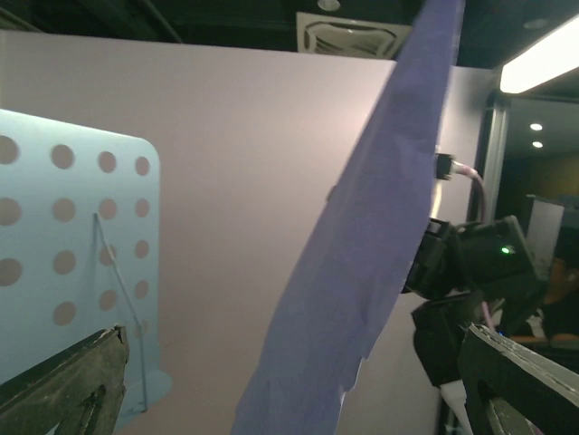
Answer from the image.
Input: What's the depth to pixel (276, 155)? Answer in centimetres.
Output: 72.7
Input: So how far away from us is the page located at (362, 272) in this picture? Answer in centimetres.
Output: 14.3
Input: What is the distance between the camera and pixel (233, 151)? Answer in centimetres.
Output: 73.2
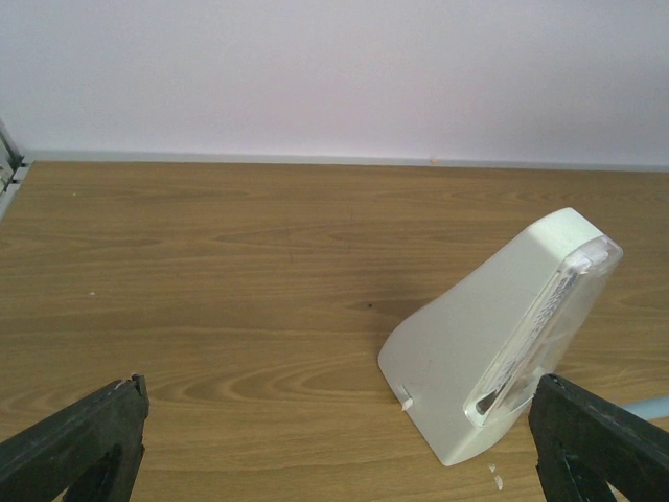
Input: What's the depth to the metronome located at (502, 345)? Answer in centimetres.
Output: 23.6
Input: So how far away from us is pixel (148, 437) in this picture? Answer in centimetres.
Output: 30.1
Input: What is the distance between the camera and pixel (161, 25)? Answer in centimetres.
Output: 41.0
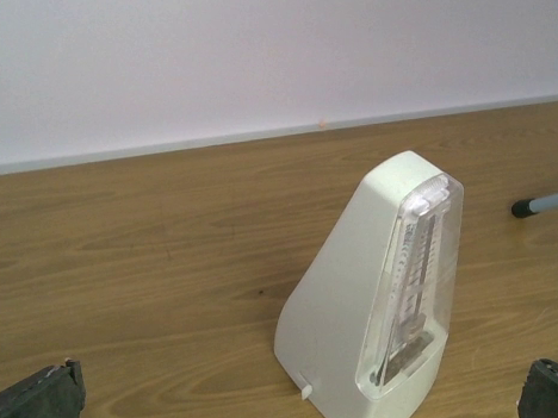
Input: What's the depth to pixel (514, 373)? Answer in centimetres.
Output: 36.3
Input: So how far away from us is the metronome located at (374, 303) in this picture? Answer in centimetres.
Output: 24.7
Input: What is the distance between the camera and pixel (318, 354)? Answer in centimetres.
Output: 30.6
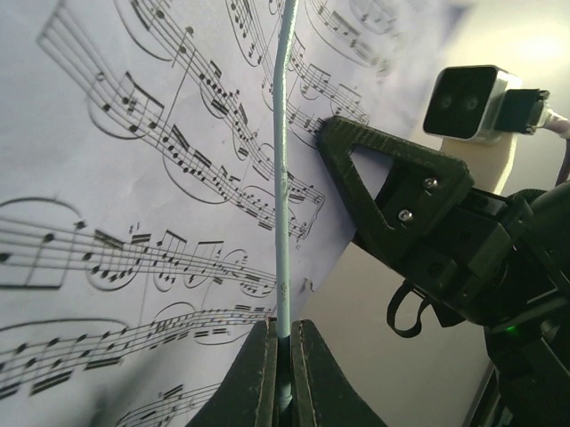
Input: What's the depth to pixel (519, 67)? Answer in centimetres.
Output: 46.8
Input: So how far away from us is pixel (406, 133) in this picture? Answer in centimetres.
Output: 19.7
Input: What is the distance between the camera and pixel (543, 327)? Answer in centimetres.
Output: 21.3
